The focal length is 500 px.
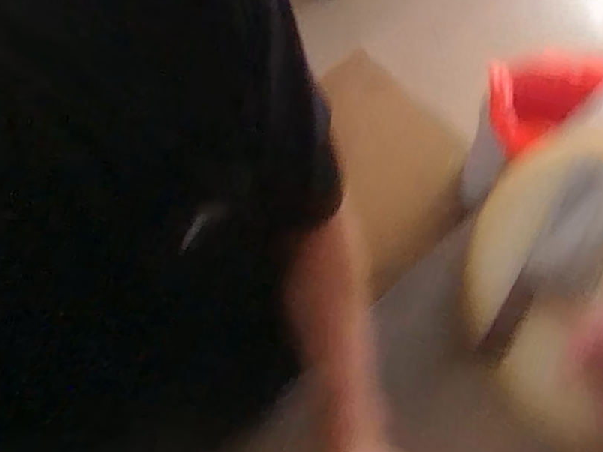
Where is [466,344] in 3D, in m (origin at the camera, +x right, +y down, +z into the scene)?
(0.209, 0.149, 0.609)

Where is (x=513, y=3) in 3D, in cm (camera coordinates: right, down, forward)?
(107.1, -112.1, 239.2)

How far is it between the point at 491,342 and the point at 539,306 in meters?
0.075

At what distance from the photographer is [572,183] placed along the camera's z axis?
609 millimetres

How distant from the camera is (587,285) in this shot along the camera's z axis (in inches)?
22.84

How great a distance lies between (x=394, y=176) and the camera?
1.598 meters

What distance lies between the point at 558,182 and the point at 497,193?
3.05 inches

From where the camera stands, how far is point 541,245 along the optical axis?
0.613 m

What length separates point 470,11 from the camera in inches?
100.07

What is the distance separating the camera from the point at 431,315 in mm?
638

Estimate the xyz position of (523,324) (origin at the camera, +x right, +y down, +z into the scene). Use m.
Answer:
(0.277, 0.122, 0.592)

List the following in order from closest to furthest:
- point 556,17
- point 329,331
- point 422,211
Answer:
point 329,331, point 422,211, point 556,17

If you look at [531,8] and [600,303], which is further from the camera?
[531,8]

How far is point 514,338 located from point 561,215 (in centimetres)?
17.0

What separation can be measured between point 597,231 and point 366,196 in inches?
41.48

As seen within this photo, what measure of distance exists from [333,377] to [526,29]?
252.8cm

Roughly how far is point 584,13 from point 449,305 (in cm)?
222.4

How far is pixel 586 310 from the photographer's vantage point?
571 mm

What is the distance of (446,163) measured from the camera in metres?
1.518

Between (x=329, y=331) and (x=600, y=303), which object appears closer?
(x=329, y=331)

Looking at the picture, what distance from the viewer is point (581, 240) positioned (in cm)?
59.6

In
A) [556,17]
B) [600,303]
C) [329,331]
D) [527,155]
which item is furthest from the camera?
[556,17]
